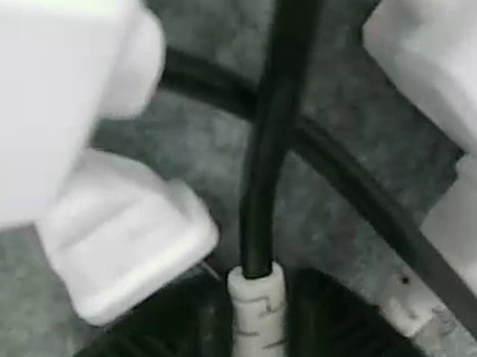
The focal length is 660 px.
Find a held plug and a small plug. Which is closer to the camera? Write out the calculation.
Held plug: pixel (255, 327), depth ≈ 11.0 cm
Small plug: pixel (126, 237), depth ≈ 8.8 cm
Compare the depths: 8.8 < 11.0
Closer: small plug
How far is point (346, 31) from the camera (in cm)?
10.5
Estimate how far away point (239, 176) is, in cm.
10.9
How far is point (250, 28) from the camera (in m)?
0.098
